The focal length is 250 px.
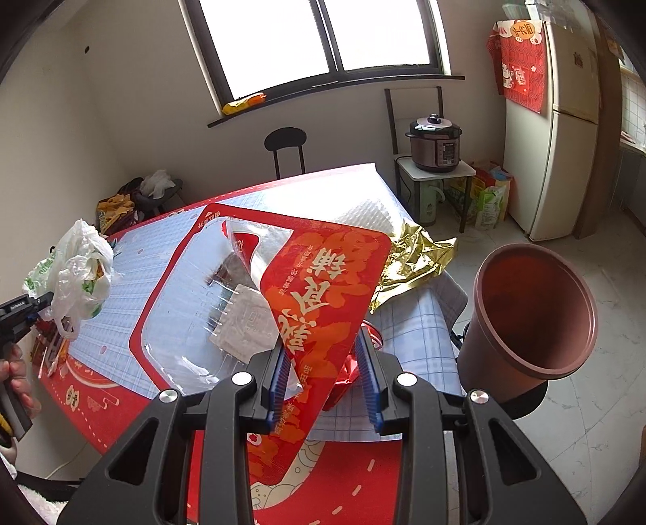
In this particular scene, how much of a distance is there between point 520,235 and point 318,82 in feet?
5.235

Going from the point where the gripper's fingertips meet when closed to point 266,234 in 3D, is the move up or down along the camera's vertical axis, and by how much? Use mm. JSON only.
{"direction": "up", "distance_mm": 56}

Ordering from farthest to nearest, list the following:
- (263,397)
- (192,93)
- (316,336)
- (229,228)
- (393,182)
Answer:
(393,182), (192,93), (229,228), (316,336), (263,397)

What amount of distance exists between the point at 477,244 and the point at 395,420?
155.6 centimetres

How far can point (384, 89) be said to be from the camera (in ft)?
3.695

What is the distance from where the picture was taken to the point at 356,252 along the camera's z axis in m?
0.116

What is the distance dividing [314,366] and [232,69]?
1.674m

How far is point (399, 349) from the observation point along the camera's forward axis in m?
0.248

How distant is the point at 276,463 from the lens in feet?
0.273

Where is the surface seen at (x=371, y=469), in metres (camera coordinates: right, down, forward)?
(0.049, 0.199, 0.184)

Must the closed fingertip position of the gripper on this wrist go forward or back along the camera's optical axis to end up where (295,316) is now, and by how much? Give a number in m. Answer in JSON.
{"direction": "back", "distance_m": 0.023}

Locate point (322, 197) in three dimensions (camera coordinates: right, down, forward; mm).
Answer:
(3, -168, 569)

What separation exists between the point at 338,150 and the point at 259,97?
58.4 cm

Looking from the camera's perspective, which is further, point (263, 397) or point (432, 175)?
point (432, 175)

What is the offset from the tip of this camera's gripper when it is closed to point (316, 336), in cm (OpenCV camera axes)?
(-0.3, -0.8, -2.8)

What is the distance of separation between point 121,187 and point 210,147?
73.1cm

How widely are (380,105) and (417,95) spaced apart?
0.246 metres

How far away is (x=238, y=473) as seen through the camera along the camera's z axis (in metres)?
0.041

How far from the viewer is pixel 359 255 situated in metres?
0.114

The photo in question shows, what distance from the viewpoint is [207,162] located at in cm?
136.2

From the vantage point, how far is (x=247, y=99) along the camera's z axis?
1.126m

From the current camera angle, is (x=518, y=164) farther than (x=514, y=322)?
Yes

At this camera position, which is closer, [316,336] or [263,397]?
[263,397]

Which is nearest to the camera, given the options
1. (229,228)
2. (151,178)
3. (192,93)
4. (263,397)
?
(263,397)

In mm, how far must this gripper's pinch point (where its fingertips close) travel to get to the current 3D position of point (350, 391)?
159

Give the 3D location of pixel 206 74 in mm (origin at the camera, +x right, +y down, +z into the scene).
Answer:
(-678, -1146, 1008)

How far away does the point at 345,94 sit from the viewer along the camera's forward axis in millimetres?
1152
